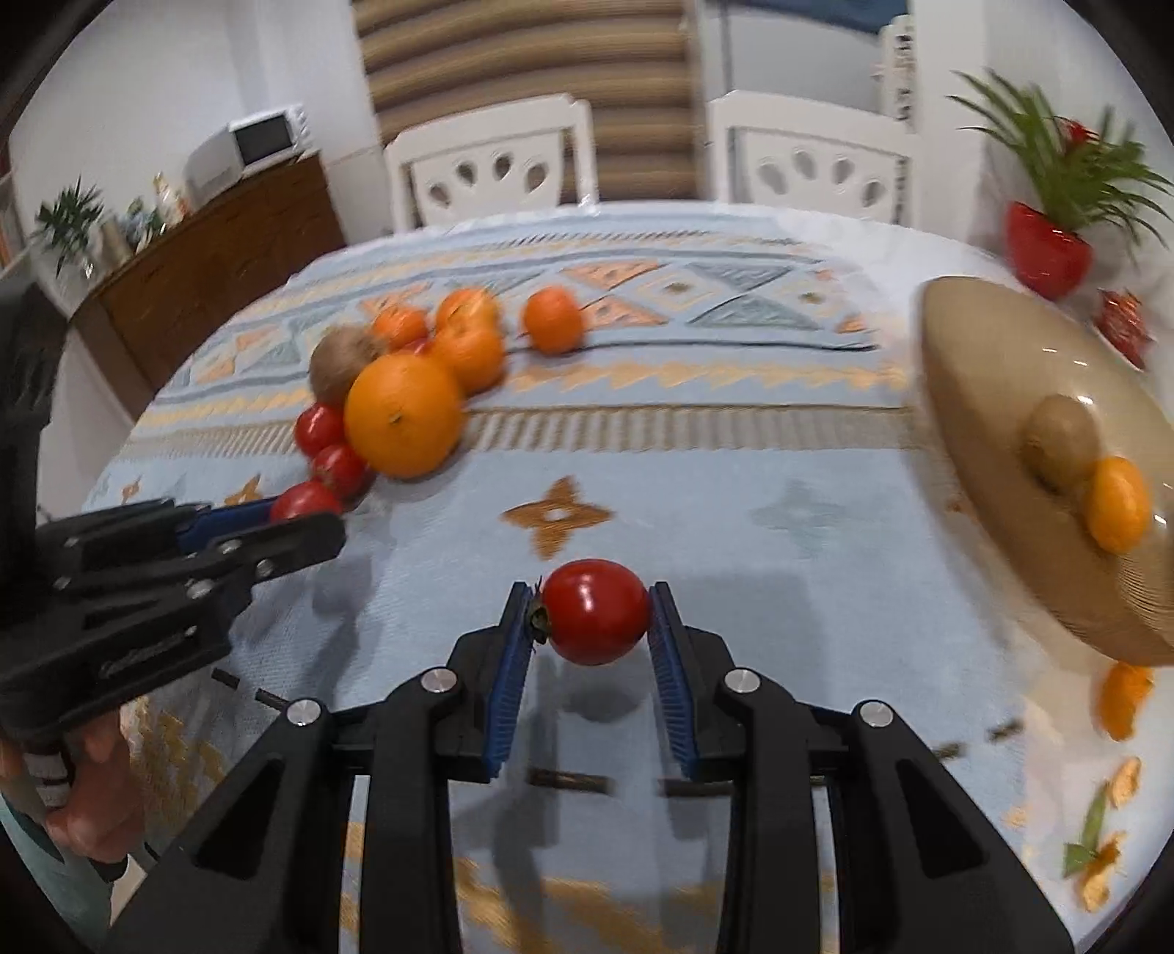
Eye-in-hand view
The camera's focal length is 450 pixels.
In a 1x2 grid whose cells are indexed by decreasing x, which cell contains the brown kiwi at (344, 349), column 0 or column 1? Column 1
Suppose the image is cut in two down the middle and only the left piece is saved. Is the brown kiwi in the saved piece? Yes
